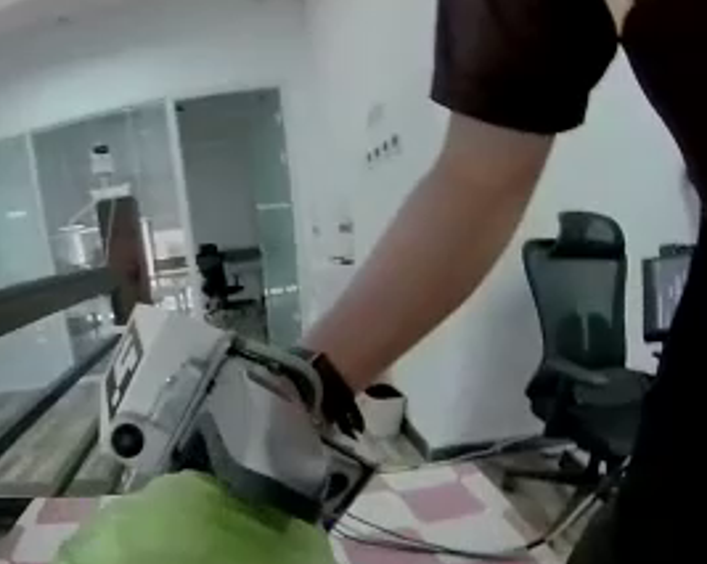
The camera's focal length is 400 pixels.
How distant is the surface at (43, 244) from the surface at (385, 536), in feet? No need to be exact. Answer in a sentence.
Answer:
It's about 13 feet.
Say the depth of the surface at (507, 305). In feet, please. No need to be exact. Answer in a sentence.
Answer:
Its depth is about 6 feet.
Identify whichever of the surface at (43, 244) and the surface at (385, 536) lies farther from the camera. Answer in a sentence.
Answer:
The surface at (43, 244), it's more distant.
what depth is the surface at (459, 430) at
In feet, please. No need to be exact. Tell me briefly.
Answer:
Somewhere near 6 feet.
Distance of the surface at (361, 184) from the lens, in feet? No need to be exact. Answer in a sentence.
Answer:
Its depth is about 9 feet.
How far does the surface at (218, 96) lie from the point of view of this shot, in feet? No need to be exact. Tell me briefly.
Answer:
Maybe 11 feet.
The surface at (507, 305) is how far from the surface at (218, 96), in feet? No need to be exact. Tell me briefly.
Answer:
Roughly 9 feet in a straight line.
